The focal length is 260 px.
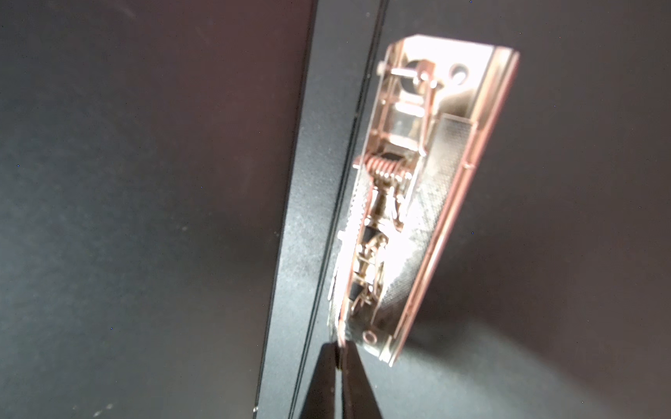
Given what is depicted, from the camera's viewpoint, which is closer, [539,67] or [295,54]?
[539,67]

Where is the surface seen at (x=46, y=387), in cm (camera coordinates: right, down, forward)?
(-7.9, 4.6, 7.2)

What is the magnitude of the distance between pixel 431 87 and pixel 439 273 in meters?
0.051

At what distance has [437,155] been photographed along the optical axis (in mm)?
71

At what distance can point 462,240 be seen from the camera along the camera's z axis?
0.249 feet

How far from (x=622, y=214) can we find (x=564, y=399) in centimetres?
5.3

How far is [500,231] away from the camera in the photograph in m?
0.072

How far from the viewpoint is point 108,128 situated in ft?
0.198

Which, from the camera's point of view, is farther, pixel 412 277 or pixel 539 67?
pixel 412 277

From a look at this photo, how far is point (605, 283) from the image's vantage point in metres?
0.066

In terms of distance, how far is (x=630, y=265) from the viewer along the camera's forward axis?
0.063 m

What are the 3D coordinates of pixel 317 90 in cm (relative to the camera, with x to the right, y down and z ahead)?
(-0.6, -3.5, 8.2)

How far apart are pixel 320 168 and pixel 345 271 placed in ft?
0.111

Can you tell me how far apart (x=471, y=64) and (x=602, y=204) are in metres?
0.044

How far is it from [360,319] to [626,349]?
0.071 m

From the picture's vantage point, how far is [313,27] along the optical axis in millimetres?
77

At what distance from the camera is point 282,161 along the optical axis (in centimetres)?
9.6

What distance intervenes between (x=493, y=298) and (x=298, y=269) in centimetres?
6.7

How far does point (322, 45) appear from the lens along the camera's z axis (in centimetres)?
7.8

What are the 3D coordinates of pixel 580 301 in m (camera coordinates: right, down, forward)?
(0.064, 0.023, 0.069)
